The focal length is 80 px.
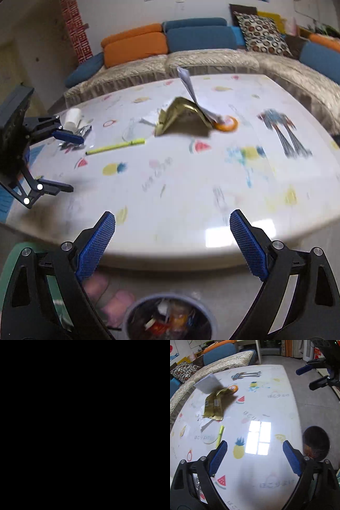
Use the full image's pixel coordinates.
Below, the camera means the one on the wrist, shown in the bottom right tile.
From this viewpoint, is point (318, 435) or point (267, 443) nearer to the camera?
point (267, 443)

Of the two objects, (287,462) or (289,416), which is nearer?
(287,462)

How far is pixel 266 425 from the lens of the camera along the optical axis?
229 millimetres

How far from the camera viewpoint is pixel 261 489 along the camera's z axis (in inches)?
5.83

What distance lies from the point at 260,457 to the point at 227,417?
172 millimetres

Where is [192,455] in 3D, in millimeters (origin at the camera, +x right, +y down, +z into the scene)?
(-224, 113, 212)

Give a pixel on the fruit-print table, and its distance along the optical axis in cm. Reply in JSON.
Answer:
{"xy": [267, 470], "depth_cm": 17.0}

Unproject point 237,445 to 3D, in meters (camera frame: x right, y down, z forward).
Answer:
(-0.047, 0.055, 0.214)

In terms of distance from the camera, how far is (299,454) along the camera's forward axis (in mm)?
77

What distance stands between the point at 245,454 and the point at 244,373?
1.462 feet

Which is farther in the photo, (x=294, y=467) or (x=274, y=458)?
(x=274, y=458)

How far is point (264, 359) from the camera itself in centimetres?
173.1

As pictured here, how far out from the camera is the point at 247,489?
15.1 centimetres

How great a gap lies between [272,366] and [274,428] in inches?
18.61

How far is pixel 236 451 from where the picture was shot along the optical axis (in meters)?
0.205

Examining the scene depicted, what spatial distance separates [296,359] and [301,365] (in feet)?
2.446

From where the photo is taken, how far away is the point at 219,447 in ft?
0.294

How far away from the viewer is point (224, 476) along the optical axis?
0.174m
